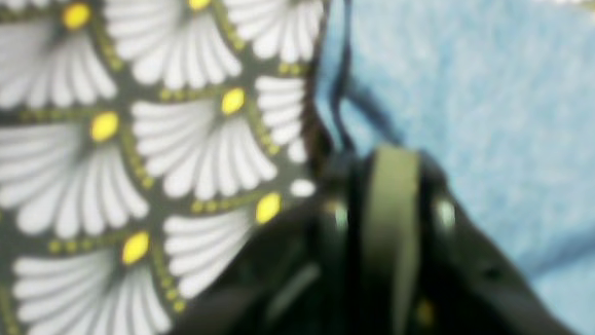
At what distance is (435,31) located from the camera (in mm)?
138

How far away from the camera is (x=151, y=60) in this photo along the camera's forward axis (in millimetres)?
137

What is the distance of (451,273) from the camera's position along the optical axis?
87 mm

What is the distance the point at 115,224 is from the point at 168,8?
0.178 ft

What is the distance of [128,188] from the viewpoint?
0.125m

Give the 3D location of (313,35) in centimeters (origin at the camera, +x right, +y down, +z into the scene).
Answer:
(0.5, -3.3, 14.4)

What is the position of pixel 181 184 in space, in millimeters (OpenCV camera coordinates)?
(-25, 4, 126)

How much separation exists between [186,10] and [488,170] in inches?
3.20

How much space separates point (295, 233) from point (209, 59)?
0.060 meters

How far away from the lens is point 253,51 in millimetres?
141

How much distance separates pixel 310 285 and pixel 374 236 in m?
0.017

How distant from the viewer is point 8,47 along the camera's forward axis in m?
0.134

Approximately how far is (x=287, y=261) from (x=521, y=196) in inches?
2.48

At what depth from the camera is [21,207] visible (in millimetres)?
121

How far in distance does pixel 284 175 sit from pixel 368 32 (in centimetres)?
4.1

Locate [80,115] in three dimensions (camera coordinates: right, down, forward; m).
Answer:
(-0.046, -0.011, 0.130)

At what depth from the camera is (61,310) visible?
0.114 metres

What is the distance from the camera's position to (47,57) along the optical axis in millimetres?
135
